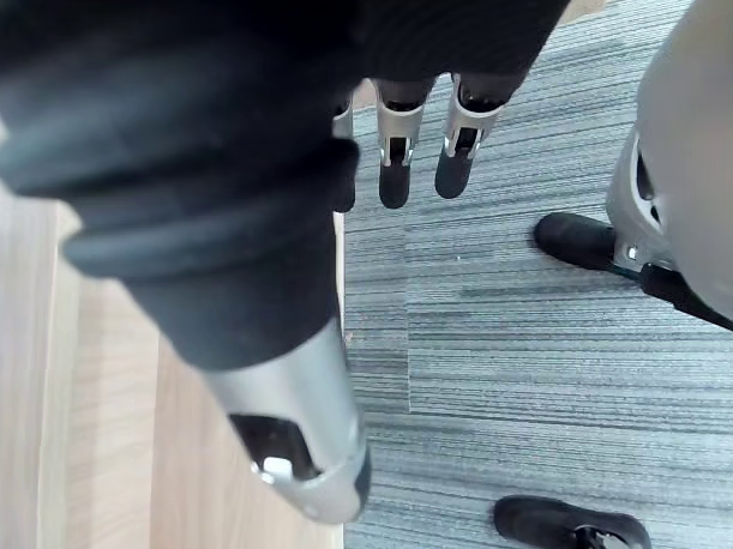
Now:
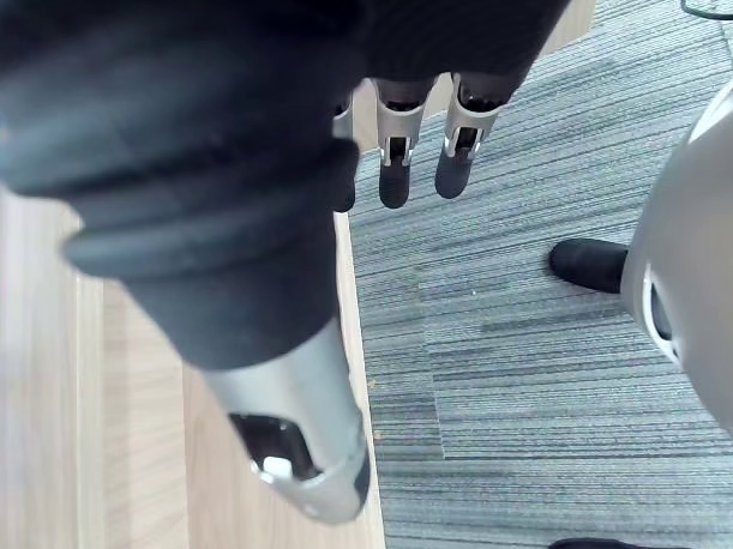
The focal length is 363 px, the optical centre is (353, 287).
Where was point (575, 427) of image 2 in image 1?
[537, 393]
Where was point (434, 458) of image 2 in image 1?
[400, 411]
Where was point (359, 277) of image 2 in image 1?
[348, 233]
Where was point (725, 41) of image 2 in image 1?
hidden
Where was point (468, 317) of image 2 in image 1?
[449, 281]
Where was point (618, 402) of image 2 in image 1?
[580, 373]
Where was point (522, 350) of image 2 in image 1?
[497, 317]
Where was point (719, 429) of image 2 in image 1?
[671, 407]
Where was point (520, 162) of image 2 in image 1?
[519, 133]
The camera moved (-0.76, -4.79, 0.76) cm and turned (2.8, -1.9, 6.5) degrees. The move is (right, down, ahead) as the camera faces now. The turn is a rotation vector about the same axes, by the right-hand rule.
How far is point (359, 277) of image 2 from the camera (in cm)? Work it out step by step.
Same point in image 1: (348, 233)
Lens distortion: small
With the camera's turn undone = (348, 233) rotated by (-2.8, 1.9, -6.5) degrees = (355, 251)
Parallax in y = 251 - 277 = -26 px
Pixels from centre = 251 - 287 = -36 px
Depth = (focal length · move down - pixels from centre · move ahead) / parallax = (363 · (-4.79) - (-36) · 0.76) / (-26) = (-1738.77 - (-27.36)) / (-26) = -1711.41 / (-26) = 65.8 cm
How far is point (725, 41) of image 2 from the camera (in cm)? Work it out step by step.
Same point in image 1: hidden, so can't triangulate
Depth by eye ≈ 48.2 cm
